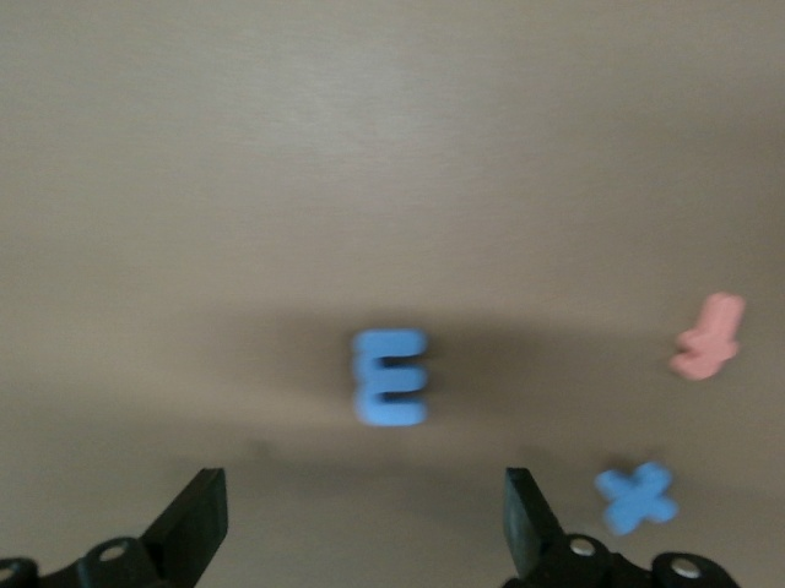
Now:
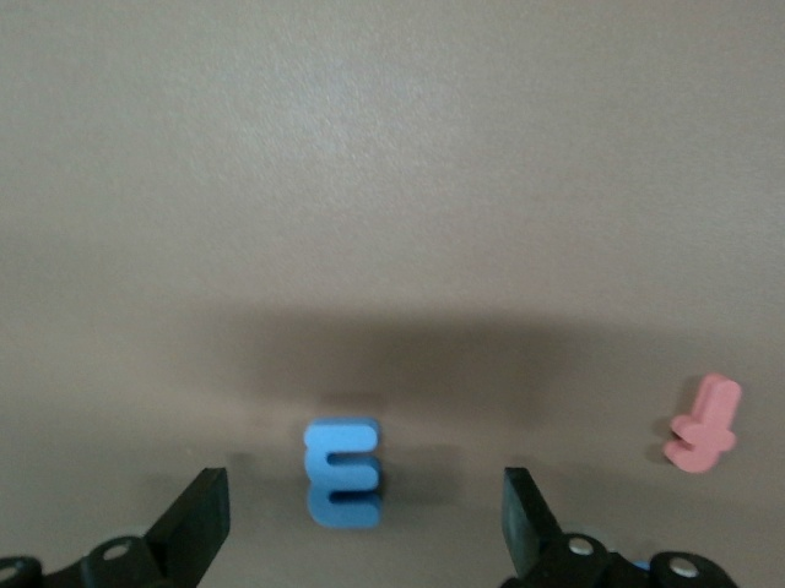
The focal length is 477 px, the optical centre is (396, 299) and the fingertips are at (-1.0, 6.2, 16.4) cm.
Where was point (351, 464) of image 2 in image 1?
[400, 369]
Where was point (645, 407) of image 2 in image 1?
[653, 329]
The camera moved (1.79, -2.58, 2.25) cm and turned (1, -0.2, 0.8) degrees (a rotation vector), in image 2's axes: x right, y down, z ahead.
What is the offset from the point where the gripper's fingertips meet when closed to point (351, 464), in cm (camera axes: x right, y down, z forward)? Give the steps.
Match in image 1: (400, 369)
Lens distortion: small
Without the rotation = (400, 369) rotated by (-1, 0.2, -0.8) degrees = (403, 377)
Parallax in y = 377 - 464 = -87 px
Pixels from centre = 377 - 299 = 78 px
Depth = (focal length × move down - pixels from centre × move ahead) / parallax = (477 × (-2.58) - 78 × 2.25) / (-87) = (-1230.66 - 175.5) / (-87) = -1406.16 / (-87) = 16.2 cm
Right of the camera = (x - centre x) × depth / focal length = (351 - 396) × 16.2 / 477 = -1.5 cm
Down from the camera = (y - centre y) × depth / focal length = (464 - 299) × 16.2 / 477 = 5.6 cm
Offset = (right, down, depth) - fingertips = (-1.5, 5.6, 16.2) - (-1.0, 6.2, 16.4) = (-0.5, -0.6, -0.2) cm
Is that point where the fingertips would close? yes
